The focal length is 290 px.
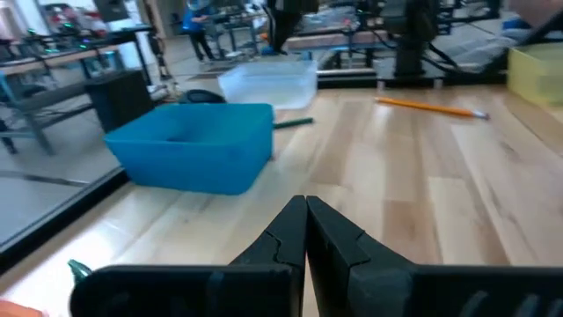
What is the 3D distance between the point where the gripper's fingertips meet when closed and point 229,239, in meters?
0.172

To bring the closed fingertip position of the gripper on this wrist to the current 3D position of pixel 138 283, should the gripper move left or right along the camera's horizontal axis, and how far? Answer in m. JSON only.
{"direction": "left", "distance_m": 0.027}

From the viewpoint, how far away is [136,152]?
333 mm

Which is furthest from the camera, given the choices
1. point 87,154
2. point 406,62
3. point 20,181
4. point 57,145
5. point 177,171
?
point 57,145

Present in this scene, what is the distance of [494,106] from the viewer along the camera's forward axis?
1.473ft

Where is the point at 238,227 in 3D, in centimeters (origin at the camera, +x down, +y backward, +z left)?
(6.4, -27.6, 4.3)

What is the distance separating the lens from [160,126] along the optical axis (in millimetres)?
429

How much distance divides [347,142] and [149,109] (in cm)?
342.6

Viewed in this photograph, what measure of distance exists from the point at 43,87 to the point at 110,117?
87.5 centimetres

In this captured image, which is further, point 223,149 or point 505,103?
point 505,103

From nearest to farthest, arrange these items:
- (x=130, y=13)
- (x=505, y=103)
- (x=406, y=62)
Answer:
(x=505, y=103) → (x=406, y=62) → (x=130, y=13)

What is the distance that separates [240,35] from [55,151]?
3675mm

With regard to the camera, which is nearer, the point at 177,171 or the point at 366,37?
the point at 177,171

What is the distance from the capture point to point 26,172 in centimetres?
255.5

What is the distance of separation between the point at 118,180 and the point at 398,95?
49.8 cm

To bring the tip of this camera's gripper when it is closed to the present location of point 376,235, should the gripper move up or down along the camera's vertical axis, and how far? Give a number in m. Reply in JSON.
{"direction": "down", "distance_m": 0.045}

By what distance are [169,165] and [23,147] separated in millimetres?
3903

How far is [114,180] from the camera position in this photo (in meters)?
0.363

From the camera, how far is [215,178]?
318mm

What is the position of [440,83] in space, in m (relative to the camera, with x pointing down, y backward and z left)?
(-0.152, -0.553, -0.306)

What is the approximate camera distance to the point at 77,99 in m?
3.382

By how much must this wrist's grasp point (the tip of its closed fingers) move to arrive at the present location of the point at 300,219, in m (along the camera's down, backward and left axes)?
(-0.002, 0.028, 0.005)

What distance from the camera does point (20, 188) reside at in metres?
2.282

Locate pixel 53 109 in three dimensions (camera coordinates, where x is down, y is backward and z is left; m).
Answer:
(-0.591, -3.242, 2.648)

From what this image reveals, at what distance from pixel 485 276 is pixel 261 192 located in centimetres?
29.3

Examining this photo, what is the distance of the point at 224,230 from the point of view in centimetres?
27.4

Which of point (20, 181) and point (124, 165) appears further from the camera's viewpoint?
point (20, 181)
